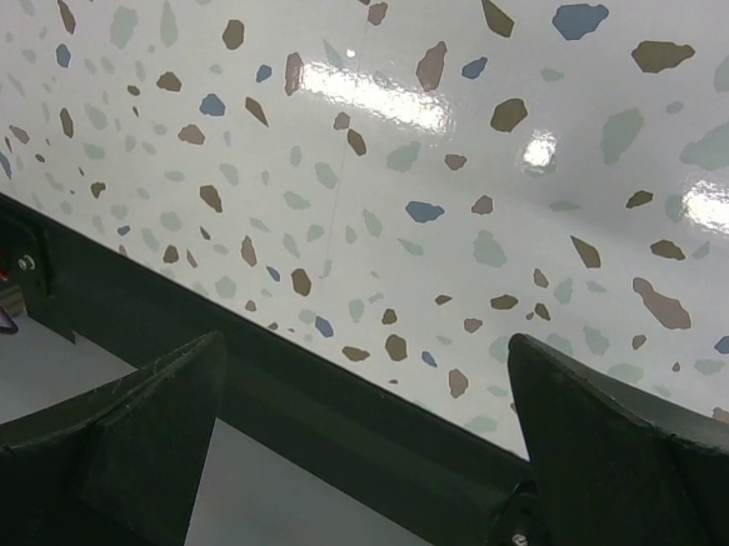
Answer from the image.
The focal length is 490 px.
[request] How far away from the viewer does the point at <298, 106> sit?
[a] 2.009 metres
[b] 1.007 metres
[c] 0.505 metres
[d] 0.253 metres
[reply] d
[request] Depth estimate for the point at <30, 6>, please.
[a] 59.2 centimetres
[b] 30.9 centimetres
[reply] b
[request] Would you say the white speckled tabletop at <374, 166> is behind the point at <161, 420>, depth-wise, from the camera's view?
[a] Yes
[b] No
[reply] a
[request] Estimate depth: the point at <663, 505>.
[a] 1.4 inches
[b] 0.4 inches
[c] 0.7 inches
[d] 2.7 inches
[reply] d
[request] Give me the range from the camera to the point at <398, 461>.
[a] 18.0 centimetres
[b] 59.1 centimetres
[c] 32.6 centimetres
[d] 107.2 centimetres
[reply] c
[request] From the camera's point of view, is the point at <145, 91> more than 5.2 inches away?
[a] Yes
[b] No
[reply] a
